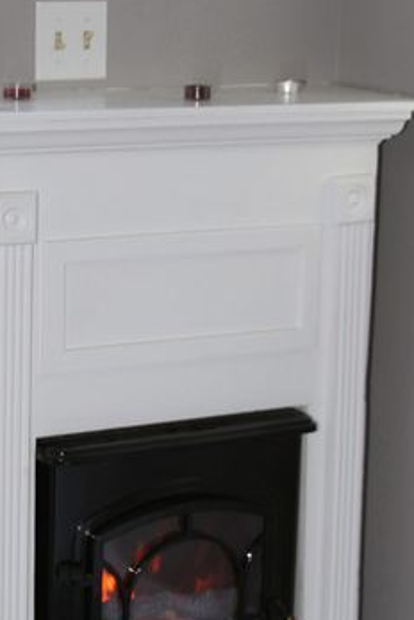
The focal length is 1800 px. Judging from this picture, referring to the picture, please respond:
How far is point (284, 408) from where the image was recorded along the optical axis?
267 centimetres

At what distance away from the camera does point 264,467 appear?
2.63 metres

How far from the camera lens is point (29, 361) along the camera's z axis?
2.41 metres

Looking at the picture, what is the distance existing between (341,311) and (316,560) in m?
0.37

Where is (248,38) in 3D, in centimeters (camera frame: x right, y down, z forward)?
(6, -42, 277)

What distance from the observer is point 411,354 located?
276 centimetres

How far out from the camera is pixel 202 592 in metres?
2.61

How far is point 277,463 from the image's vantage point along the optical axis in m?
2.65

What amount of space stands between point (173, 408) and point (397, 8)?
0.71 m

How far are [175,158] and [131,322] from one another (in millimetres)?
235

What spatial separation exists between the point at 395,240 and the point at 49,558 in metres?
0.74

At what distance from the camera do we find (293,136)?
2.56 m

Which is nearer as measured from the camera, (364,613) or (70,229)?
(70,229)

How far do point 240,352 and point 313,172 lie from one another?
28 cm

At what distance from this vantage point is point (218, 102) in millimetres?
2555

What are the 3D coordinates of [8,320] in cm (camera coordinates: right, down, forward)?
(-26, 1, 238)

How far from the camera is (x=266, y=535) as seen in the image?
2651mm

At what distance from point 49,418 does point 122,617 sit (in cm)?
31

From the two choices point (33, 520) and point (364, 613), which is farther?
point (364, 613)

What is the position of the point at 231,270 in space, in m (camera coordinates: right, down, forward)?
(0.03, -0.06, 2.57)

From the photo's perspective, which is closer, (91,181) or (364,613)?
(91,181)
